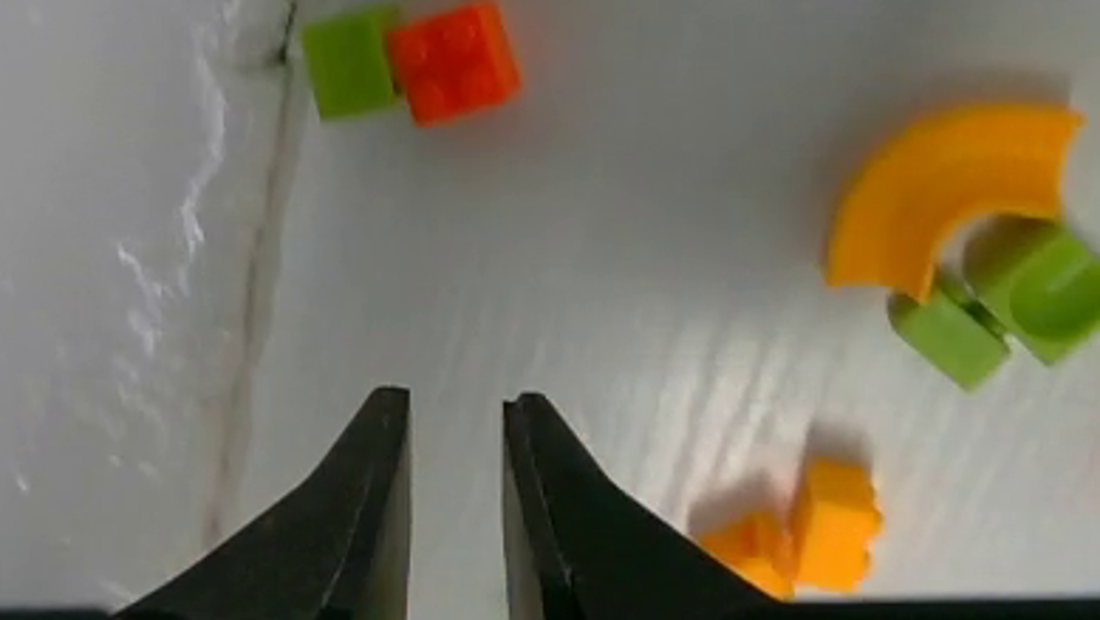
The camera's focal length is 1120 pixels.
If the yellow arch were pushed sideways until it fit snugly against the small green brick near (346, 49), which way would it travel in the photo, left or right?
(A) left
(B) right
A

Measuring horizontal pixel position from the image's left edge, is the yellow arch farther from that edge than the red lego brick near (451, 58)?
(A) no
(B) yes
B

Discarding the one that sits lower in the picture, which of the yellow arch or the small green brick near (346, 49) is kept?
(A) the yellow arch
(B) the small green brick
B

